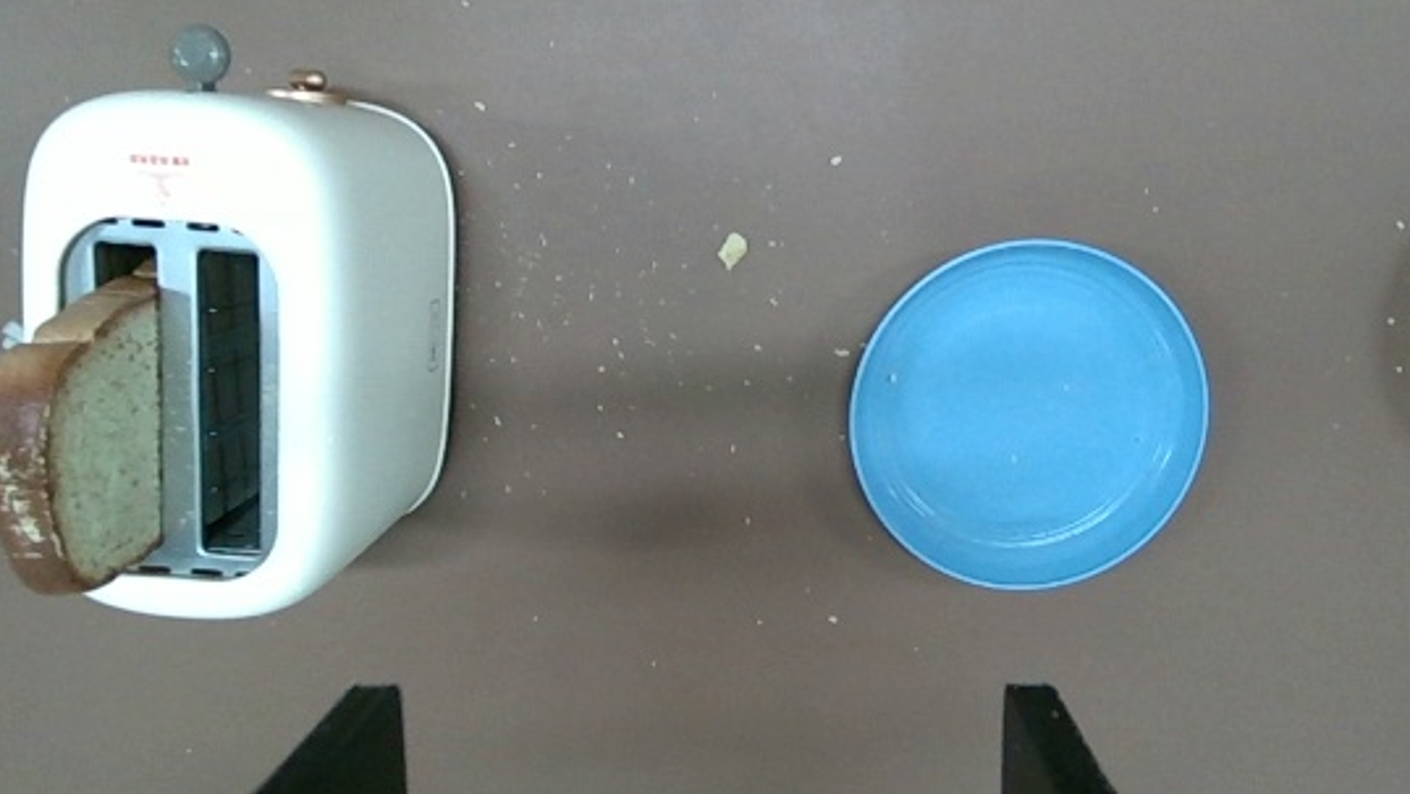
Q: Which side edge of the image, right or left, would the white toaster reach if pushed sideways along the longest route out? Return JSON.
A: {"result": "right"}
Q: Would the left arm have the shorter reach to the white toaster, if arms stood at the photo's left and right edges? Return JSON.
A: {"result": "yes"}
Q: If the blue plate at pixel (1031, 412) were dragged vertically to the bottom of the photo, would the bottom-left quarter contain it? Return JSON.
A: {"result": "no"}
